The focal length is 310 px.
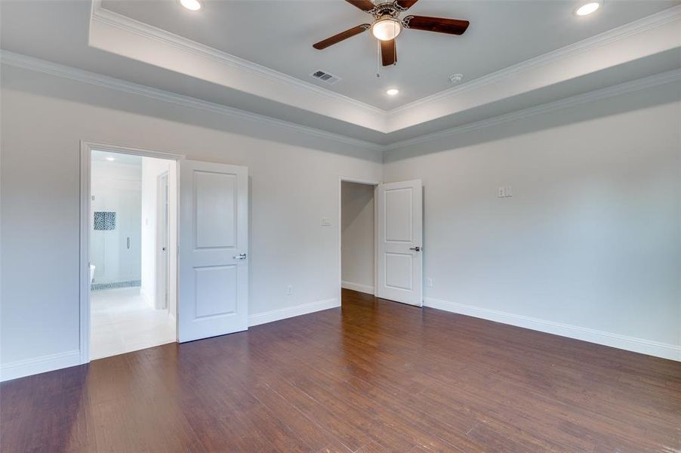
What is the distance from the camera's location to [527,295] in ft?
13.6

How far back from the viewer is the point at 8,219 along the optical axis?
2.77m

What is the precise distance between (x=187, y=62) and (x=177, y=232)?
1.84m

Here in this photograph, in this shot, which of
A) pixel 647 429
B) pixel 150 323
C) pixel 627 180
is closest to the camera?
pixel 647 429

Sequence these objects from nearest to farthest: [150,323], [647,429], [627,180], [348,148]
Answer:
1. [647,429]
2. [627,180]
3. [150,323]
4. [348,148]

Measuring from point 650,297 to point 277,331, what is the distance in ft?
13.6

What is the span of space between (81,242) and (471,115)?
15.9 ft

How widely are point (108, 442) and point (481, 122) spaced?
5.21m

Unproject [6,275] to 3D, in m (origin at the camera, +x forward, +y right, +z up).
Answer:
(2.76, -2.93, -0.43)

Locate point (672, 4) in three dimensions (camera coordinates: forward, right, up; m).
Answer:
(2.65, 2.79, 1.86)

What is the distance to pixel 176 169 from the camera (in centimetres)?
387

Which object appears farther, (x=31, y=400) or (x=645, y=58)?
(x=645, y=58)

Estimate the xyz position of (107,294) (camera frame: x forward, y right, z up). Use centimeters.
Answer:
(627, -464, -135)

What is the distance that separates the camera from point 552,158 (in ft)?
12.9

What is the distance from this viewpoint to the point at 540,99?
3.79 metres

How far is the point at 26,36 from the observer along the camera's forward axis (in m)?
2.54

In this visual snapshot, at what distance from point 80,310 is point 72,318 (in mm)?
93

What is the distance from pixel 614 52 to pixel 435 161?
2.48 meters

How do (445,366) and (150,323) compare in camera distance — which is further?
(150,323)

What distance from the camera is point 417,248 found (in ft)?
17.0

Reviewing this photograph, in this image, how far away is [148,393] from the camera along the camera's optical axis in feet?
8.34

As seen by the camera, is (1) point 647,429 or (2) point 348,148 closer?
(1) point 647,429

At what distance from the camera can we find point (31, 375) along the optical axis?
2.82m
